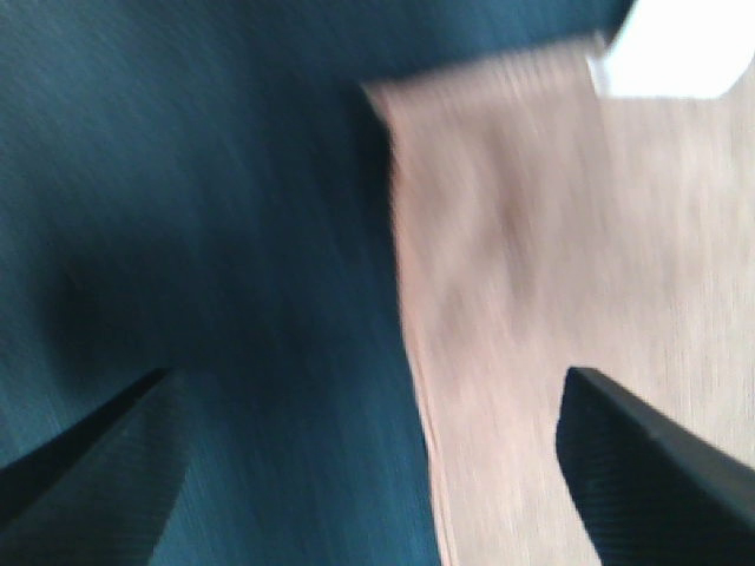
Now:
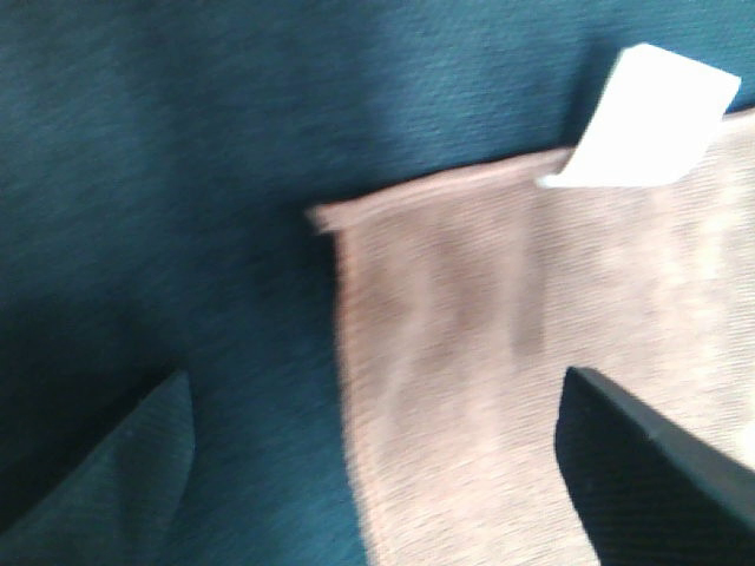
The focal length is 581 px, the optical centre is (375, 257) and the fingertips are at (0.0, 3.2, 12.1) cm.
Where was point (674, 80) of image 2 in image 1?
out of view
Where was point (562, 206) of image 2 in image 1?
[608, 108]
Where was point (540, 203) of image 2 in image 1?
[587, 100]
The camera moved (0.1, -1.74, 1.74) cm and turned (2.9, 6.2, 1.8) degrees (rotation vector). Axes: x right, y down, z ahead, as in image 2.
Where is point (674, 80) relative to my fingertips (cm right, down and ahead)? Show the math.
Match in image 1: out of view, so can't triangulate
Depth by eye ~ 11.7 cm
Right of the camera = (x - centre x) * depth / focal length = (674 - 375) * 11.7 / 581 = 6.0 cm
Down from the camera = (y - centre y) * depth / focal length = (80 - 257) * 11.7 / 581 = -3.6 cm
Offset = (right, down, depth) - fingertips = (6.0, -3.6, 11.7) - (0.0, 3.2, 12.1) = (6.0, -6.8, -0.4) cm
Between the fingers? no
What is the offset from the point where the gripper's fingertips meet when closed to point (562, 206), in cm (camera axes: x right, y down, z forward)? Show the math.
Match in image 1: (608, 108)
Lens distortion: small
With the camera's turn undone = (608, 108) rotated by (-2.9, -6.2, -1.8) degrees = (532, 138)
Shift in y = 138 - 206 = -68 px
Pixels from centre = 138 - 257 = -119 px
Depth = (focal length * move down - pixels from centre * move ahead) / shift = (581 * (-1.74) - (-119) * 1.74) / (-68) = (-1010.94 - (-207.06)) / (-68) = -803.88 / (-68) = 11.8 cm
Right of the camera = (x - centre x) * depth / focal length = (562 - 375) * 11.8 / 581 = 3.8 cm
Down from the camera = (y - centre y) * depth / focal length = (206 - 257) * 11.8 / 581 = -1.0 cm
Offset = (right, down, depth) - fingertips = (3.8, -1.0, 11.8) - (0.0, 3.2, 12.1) = (3.8, -4.2, -0.3) cm
Between the fingers? no
